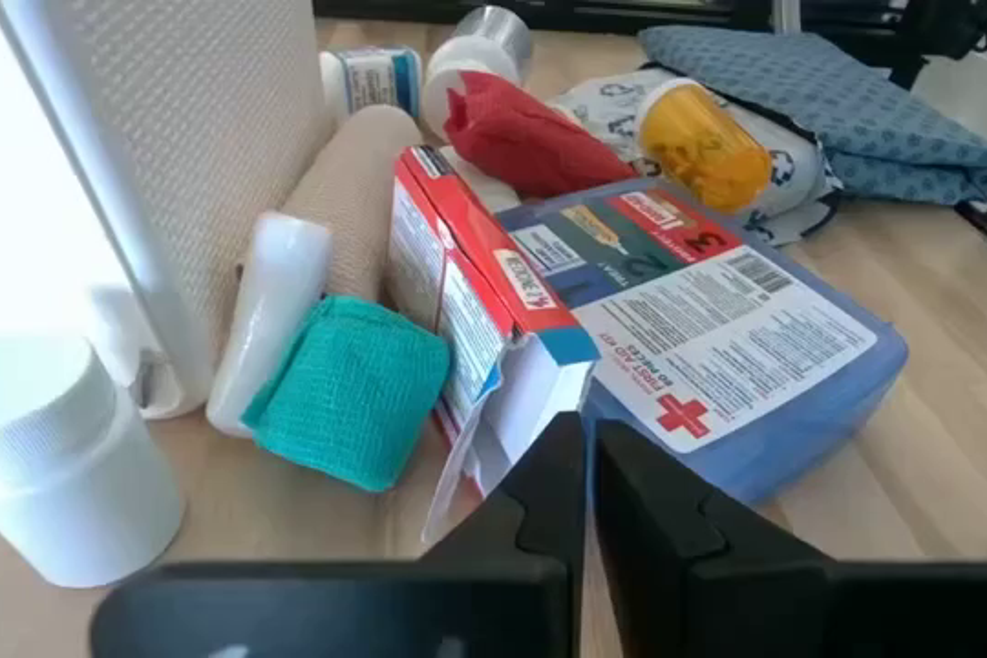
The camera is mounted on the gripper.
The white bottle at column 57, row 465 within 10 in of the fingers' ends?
Yep

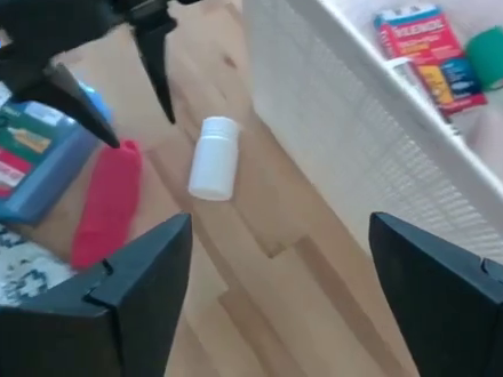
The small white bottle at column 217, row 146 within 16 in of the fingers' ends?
Yep

